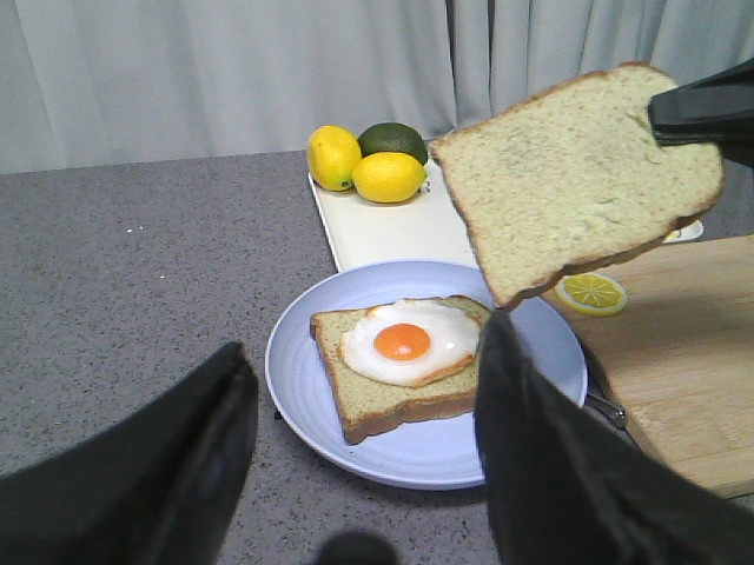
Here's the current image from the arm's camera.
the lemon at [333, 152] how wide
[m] The lemon at [333, 152]: about 0.062 meters.
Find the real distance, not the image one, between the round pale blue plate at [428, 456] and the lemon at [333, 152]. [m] The distance is about 0.381 meters.
